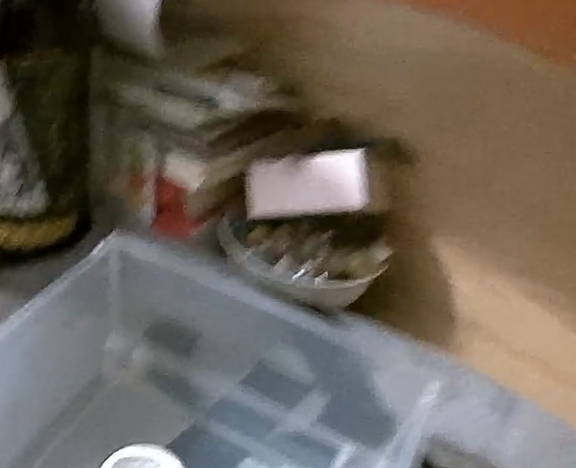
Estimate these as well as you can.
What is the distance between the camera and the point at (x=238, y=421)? 0.255 m, roughly.
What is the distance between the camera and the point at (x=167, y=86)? 0.307 m, roughly.
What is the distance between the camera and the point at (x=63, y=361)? 0.229 m, roughly.
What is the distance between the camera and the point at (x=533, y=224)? 0.333 m, roughly.
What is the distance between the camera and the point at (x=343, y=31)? 0.353 m, roughly.
